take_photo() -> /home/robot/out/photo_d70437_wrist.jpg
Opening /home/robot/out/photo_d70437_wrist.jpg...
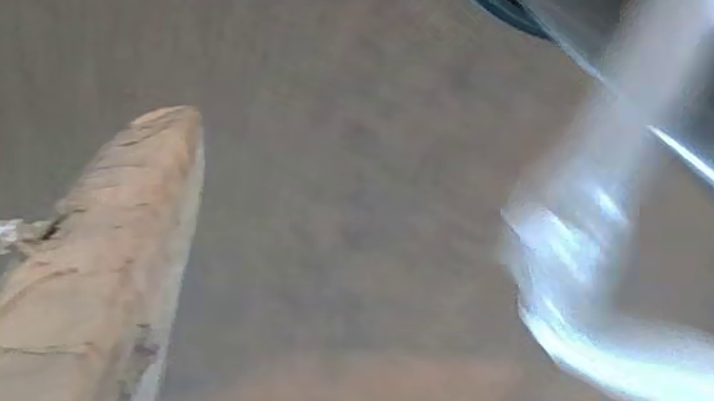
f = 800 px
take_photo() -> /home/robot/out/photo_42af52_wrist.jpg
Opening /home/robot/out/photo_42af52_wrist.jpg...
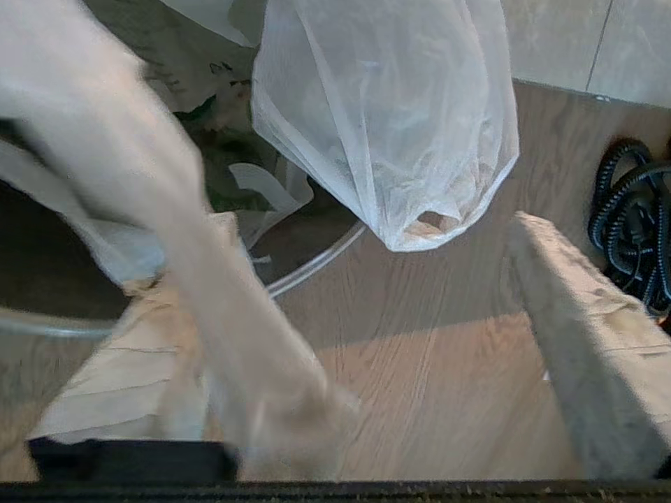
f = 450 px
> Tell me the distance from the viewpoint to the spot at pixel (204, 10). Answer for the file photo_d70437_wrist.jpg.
It's 41.5 centimetres away.
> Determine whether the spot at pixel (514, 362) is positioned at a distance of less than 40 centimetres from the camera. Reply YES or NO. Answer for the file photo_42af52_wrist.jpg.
NO
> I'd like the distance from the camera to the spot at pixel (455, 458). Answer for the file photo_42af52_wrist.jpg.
79.2 centimetres, roughly.
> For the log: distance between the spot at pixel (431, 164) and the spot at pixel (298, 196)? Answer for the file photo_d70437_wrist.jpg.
Close to 8.2 centimetres.
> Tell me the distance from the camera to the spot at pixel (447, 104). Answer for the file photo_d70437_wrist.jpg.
Close to 46.4 centimetres.
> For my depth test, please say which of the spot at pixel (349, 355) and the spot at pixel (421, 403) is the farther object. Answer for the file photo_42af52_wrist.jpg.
My answer is the spot at pixel (421, 403).
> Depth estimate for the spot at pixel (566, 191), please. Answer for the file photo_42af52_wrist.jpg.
Close to 64.1 centimetres.
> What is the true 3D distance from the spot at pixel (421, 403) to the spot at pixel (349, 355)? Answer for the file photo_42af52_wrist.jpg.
It's about 18.5 centimetres.
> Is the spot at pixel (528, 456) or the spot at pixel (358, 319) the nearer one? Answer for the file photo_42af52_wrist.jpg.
It's the spot at pixel (358, 319).
